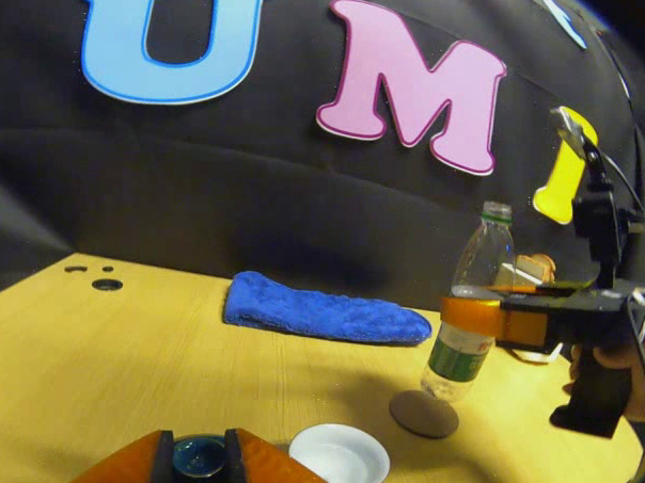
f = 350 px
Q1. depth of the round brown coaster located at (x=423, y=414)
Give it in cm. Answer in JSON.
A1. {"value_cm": 33.9}

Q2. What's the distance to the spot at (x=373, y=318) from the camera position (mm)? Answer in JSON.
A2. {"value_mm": 548}

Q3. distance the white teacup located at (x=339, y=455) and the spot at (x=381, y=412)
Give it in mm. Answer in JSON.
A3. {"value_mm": 129}

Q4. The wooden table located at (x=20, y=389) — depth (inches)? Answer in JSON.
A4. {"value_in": 7.5}

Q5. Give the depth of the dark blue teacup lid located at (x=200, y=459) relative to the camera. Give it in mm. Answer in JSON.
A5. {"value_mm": 100}

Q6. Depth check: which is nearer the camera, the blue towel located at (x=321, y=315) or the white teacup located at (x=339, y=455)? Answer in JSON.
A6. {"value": "white teacup"}

